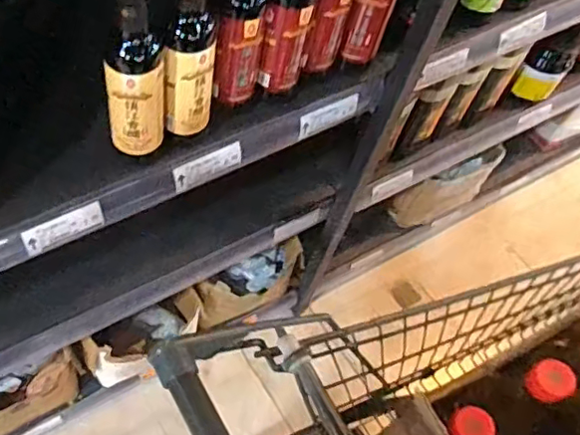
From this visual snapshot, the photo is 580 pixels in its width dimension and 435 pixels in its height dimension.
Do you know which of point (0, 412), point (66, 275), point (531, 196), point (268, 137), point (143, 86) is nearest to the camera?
point (143, 86)

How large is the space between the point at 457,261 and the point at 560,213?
374mm

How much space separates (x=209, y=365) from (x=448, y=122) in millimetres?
758

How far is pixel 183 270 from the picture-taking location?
1.046 metres

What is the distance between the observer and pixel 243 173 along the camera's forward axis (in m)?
1.021

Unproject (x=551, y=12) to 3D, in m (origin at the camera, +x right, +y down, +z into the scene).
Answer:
(0.412, -0.329, 1.058)

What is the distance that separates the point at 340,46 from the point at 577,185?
4.651 ft

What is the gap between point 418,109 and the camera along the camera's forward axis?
111.2 cm

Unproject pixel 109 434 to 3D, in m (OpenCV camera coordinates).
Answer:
(-0.417, 0.500, 1.266)

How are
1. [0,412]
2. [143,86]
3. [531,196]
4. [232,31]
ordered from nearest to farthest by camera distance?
[143,86] < [232,31] < [0,412] < [531,196]

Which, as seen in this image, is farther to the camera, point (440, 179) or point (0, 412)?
point (440, 179)

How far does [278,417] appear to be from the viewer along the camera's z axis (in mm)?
1357

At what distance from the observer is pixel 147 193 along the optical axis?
740 mm

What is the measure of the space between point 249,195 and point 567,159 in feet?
4.390

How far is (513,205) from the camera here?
1870mm

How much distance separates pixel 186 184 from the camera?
0.768 metres

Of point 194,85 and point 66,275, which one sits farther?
point 66,275

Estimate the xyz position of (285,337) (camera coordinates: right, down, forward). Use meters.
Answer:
(-0.006, 0.110, 0.528)

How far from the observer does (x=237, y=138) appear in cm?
78.2

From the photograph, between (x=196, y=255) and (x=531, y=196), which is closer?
(x=196, y=255)

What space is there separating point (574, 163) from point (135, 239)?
5.339 feet

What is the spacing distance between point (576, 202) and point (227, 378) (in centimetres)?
120.7

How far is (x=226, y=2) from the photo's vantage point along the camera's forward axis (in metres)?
0.657
